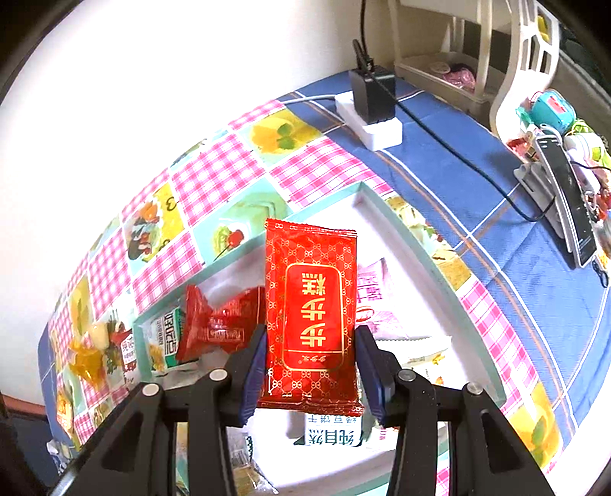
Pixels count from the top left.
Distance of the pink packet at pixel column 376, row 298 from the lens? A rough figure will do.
About 0.16 m
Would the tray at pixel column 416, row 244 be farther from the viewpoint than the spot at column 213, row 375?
Yes
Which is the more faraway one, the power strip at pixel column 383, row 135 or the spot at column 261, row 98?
The spot at column 261, row 98
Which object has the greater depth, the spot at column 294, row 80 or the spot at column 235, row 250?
The spot at column 294, row 80
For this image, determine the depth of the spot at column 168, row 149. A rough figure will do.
About 0.31 m
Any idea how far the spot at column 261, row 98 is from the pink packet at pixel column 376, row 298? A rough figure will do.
About 0.39 m
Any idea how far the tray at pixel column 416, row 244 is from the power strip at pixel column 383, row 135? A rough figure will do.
About 0.15 m
